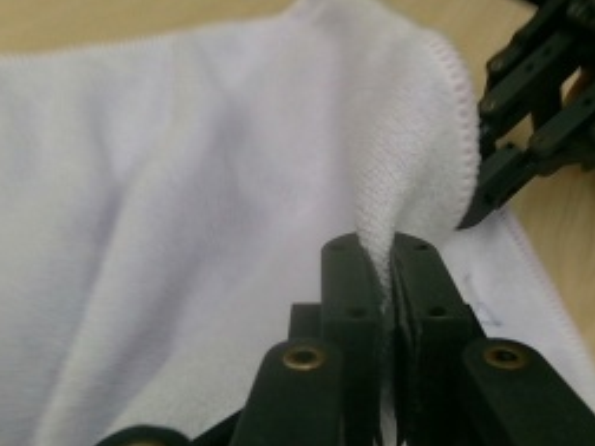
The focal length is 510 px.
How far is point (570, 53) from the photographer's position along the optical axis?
0.221 metres

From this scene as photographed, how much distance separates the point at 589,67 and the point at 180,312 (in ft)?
0.657

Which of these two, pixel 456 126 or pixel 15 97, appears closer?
pixel 456 126

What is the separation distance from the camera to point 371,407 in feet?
0.244

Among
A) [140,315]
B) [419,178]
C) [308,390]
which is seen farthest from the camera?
[140,315]

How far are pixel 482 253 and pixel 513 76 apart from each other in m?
0.081

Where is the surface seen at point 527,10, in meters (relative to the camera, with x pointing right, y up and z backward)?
(0.206, 0.190, -0.453)

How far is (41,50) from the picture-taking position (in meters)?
0.253

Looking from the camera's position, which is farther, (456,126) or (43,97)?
(43,97)

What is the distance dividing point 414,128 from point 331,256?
41mm

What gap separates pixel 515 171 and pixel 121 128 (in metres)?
0.167

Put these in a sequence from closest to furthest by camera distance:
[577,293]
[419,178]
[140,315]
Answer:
[419,178]
[140,315]
[577,293]

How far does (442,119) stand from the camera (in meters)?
0.124

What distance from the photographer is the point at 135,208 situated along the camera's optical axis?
0.192 meters

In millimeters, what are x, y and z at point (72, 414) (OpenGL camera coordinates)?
(-62, -53, -142)

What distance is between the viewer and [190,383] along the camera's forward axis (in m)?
0.151

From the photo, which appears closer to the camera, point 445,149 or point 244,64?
point 445,149

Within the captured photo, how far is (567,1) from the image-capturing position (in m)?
0.223

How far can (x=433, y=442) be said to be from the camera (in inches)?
2.95

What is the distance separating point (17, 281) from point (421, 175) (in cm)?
13.1

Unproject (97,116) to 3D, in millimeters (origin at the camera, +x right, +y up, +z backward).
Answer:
(-84, 45, -223)

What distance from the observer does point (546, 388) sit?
2.36 inches

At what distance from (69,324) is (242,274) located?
2.32 inches
